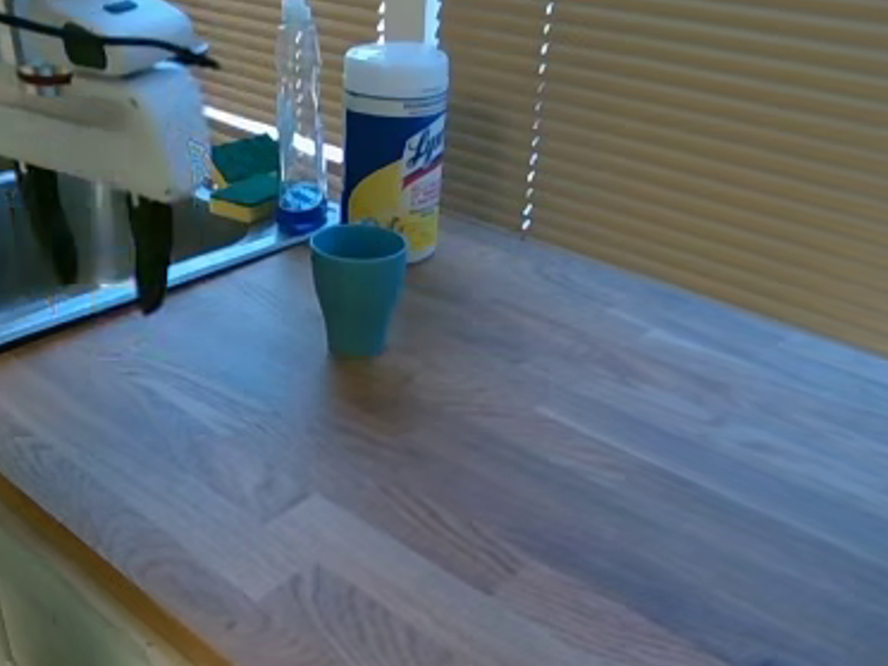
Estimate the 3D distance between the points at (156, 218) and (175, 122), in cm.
8.1
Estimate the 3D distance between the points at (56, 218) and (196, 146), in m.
0.159
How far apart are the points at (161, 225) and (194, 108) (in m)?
0.091
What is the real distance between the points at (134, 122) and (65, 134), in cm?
6.4
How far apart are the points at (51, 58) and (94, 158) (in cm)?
7.0
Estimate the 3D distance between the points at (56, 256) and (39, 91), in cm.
12.7
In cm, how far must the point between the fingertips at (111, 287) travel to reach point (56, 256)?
4.6
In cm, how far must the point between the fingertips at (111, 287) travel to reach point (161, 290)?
5.0
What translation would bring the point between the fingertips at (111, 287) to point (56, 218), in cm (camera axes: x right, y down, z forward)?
-3.7, -4.8, -1.0
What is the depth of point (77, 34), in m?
0.531
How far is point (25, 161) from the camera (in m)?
0.653
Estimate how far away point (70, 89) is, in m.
0.580
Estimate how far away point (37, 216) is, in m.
0.677
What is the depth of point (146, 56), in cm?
53.2
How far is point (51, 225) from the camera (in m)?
0.675
